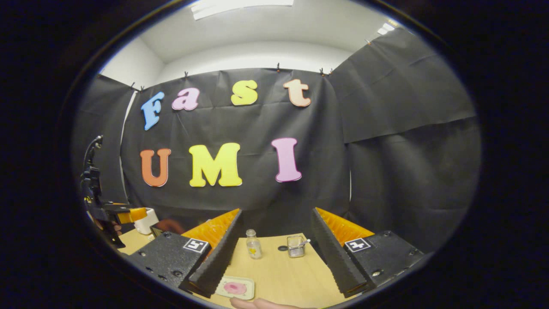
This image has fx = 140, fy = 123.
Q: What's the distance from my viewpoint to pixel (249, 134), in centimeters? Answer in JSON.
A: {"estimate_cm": 87.5}
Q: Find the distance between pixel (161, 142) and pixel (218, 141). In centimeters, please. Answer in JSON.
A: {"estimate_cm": 45.9}
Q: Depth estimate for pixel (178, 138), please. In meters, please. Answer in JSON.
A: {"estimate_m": 0.776}
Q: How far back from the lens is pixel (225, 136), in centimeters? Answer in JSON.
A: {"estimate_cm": 84.6}
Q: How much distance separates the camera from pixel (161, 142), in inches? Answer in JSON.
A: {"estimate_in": 28.8}
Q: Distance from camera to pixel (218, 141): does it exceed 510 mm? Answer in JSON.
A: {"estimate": true}
